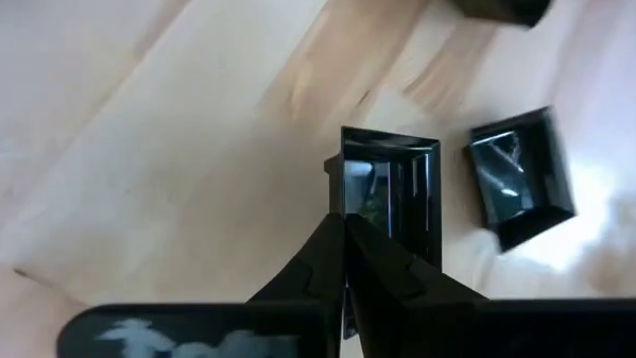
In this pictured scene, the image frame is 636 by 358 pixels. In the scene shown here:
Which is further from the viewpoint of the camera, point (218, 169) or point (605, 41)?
point (605, 41)

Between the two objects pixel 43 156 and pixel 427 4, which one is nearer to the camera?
pixel 43 156

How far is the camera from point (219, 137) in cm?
13.4

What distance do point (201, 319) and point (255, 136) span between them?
0.110m

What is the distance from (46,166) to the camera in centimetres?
11.3

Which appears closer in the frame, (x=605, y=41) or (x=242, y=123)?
(x=242, y=123)

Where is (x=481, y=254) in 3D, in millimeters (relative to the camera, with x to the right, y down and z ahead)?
(85, 39, 180)

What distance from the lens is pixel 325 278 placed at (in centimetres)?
6.6

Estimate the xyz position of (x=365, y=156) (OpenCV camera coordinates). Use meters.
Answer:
(0.018, -0.009, 0.132)

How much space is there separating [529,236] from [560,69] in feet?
0.374

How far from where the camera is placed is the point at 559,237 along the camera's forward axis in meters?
0.204

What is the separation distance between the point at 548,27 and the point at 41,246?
0.278 metres

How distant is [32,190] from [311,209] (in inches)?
3.84

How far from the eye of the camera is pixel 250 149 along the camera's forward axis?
0.455 ft

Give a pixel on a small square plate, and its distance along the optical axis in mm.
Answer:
(405, 197), 140 mm

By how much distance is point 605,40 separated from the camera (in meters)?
0.232

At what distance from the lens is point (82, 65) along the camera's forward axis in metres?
0.119

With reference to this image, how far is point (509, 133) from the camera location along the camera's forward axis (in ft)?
0.582
